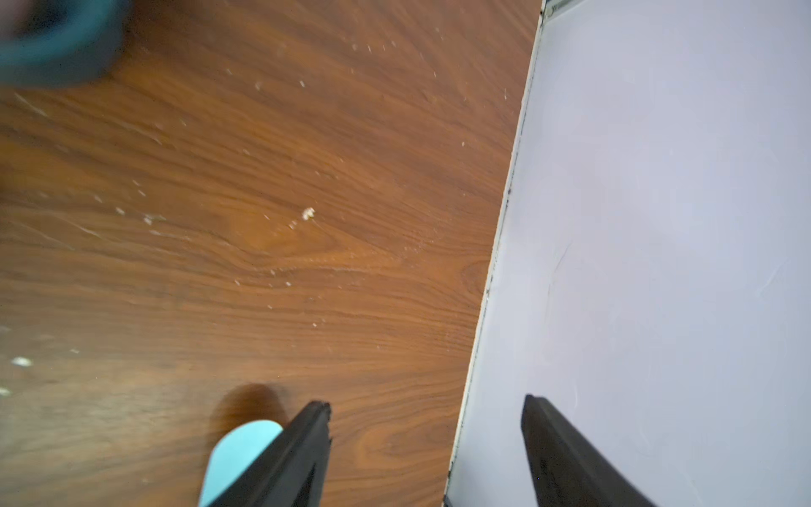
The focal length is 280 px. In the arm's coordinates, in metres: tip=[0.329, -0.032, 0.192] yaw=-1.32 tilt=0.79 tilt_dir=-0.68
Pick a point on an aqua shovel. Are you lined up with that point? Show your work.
Aqua shovel: at (240, 456)
Going straight down, the gripper lands at: (284, 315)
Offset right in the picture ≈ -0.033 m
Offset up in the picture ≈ -0.089 m
Picture right, in the arm's axes = (cos(yaw), sin(yaw)) = (cos(-1.32), sin(-1.32)) = (0.248, -0.969)
Picture up, in the arm's axes = (-sin(yaw), cos(yaw)) = (0.969, 0.248)
Move = offset right × picture right + offset up × picture up = -0.033 × (0.248, -0.969) + (-0.089) × (0.969, 0.248) = (-0.094, 0.010) m
Goal = tip + move = (0.329, -0.032) + (-0.094, 0.010) = (0.235, -0.022) m
Length of the move = √((-0.094)² + 0.010²) = 0.095 m
Lined up (within 0.02 m)? 0.095 ≥ 0.02, so no
